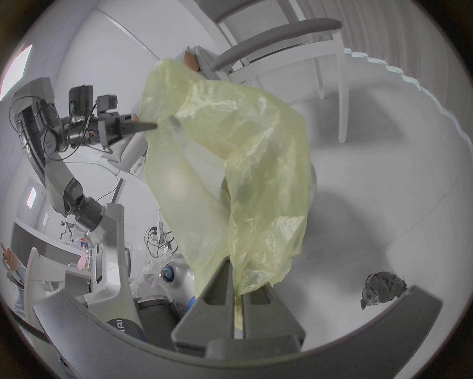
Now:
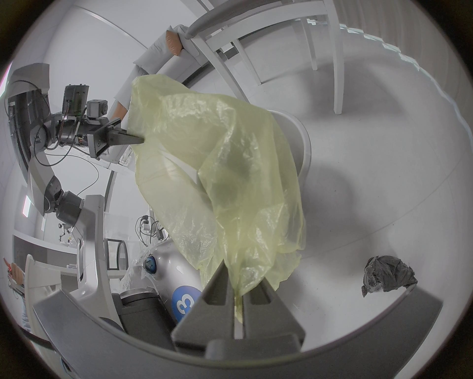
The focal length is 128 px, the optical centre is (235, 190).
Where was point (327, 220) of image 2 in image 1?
[330, 240]
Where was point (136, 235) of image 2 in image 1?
[143, 245]
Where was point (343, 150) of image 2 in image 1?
[346, 176]
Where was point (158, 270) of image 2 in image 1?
[175, 279]
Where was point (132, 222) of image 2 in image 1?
[140, 233]
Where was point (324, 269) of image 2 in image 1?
[326, 285]
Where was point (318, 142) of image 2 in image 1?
[323, 169]
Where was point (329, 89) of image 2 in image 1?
[335, 117]
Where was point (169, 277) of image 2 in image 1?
[186, 287]
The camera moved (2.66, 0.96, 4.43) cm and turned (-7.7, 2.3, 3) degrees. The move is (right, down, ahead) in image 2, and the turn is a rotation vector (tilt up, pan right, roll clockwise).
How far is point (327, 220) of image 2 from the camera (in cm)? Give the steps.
Match in image 1: (330, 240)
Lens distortion: too large to triangulate
Depth by eye ≈ 30.9 cm
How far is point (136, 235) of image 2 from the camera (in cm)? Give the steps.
Match in image 1: (143, 245)
Lens distortion: too large to triangulate
Depth by eye ≈ 91.4 cm
